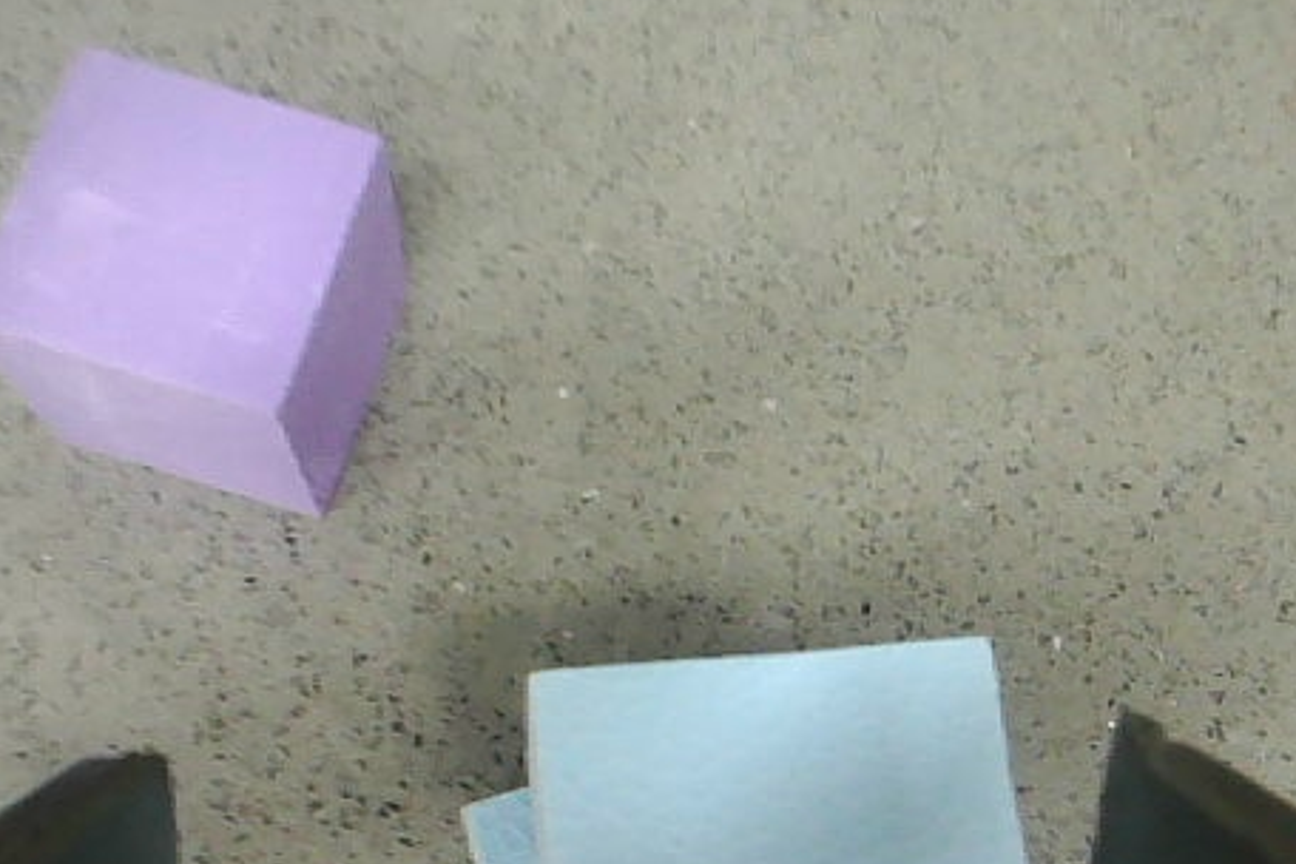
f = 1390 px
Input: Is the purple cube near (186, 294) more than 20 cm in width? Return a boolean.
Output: False
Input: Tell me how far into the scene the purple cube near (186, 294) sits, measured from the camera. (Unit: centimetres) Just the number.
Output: 25.1
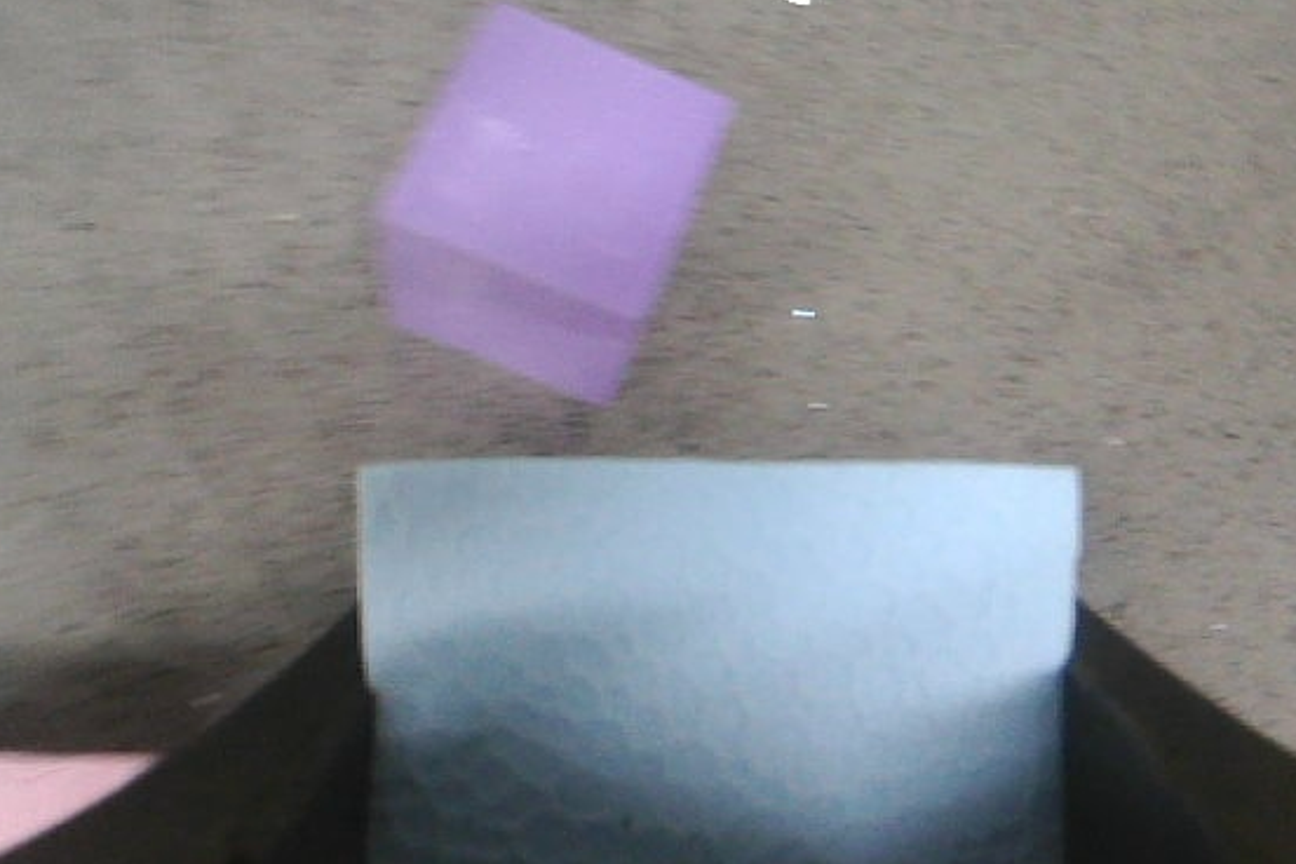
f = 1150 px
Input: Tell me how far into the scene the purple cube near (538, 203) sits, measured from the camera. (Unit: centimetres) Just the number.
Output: 24.4
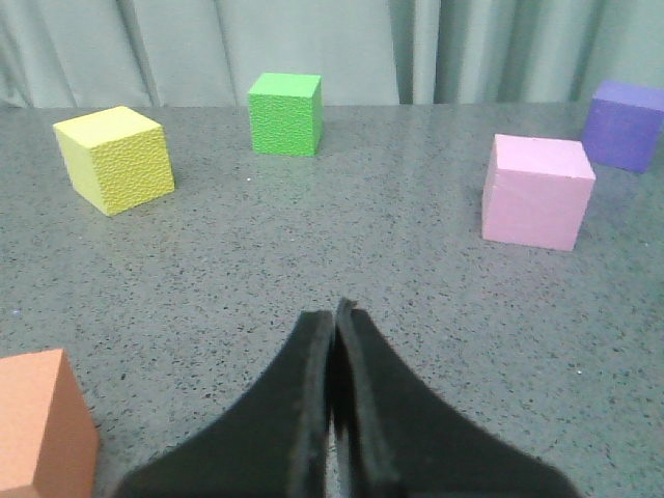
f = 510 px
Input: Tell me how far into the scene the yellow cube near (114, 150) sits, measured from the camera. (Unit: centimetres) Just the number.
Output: 38.4
